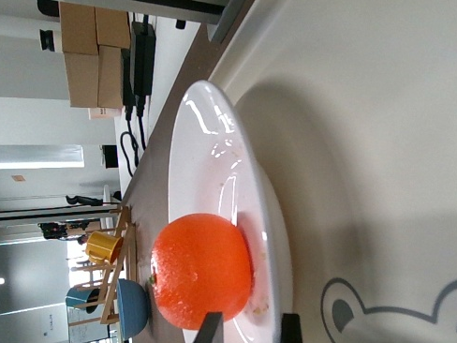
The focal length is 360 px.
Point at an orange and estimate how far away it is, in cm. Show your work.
Pixel: (200, 256)
Edge pixels: (152, 282), (249, 258)
Apparent size = √((249 - 152)² + (282 - 258)²) = 100 px
Real size ≈ 6.3 cm
Depth = focal length · real size / apparent size = 360 · 6.3 / 100 = 22.7 cm
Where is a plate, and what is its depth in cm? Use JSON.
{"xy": [216, 178], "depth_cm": 27.2}
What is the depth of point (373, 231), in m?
0.15
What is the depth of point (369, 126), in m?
0.15
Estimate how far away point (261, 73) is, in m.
0.23
